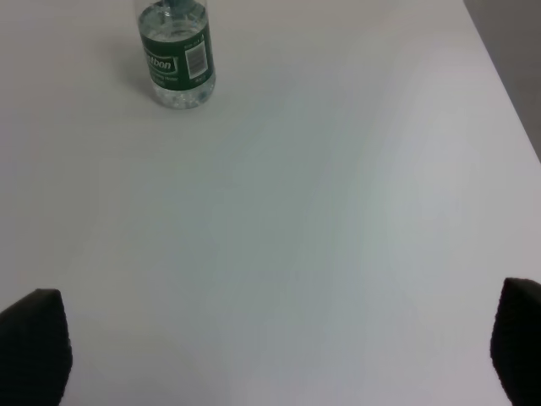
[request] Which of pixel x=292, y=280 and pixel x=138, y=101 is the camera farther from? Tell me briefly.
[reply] Pixel x=138, y=101.
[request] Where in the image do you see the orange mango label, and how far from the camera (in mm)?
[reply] I don't see an orange mango label.
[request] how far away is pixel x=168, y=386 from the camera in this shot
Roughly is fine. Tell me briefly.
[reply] Around 328 mm.
